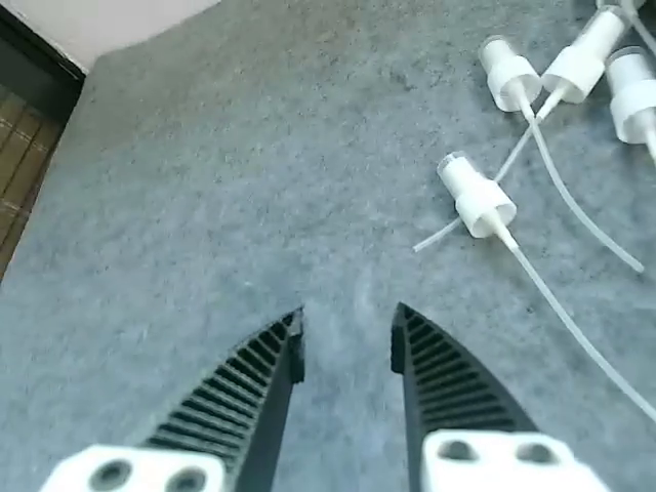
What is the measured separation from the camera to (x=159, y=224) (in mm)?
352

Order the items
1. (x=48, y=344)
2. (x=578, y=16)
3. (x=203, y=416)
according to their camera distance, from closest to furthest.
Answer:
(x=203, y=416) → (x=578, y=16) → (x=48, y=344)

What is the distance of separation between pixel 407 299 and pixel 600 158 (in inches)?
4.23

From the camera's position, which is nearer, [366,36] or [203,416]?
[203,416]

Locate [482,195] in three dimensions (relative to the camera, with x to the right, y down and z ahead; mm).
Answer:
(71, -23, 213)

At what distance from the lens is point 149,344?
308mm

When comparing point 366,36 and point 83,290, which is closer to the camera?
point 366,36

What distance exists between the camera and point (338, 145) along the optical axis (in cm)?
29.1

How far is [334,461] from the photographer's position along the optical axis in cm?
21.6

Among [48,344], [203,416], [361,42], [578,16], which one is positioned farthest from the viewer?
[48,344]

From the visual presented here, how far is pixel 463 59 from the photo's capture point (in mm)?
267

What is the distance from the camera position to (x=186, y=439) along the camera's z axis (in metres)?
0.083

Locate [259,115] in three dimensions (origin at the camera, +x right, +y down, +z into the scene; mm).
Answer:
(-50, -96, 342)

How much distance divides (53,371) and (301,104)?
270 millimetres

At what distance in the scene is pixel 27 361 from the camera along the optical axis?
37.1 cm

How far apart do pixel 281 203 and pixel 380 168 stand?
6.9 centimetres

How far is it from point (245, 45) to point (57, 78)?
30.4cm

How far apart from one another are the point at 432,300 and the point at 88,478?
0.174 metres

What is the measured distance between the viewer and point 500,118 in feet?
0.792

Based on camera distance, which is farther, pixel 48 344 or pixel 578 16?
pixel 48 344

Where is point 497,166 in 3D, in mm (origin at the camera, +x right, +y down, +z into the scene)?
(85, -39, 232)

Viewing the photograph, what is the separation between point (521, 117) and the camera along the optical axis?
0.236 meters

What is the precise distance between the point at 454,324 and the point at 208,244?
0.581ft
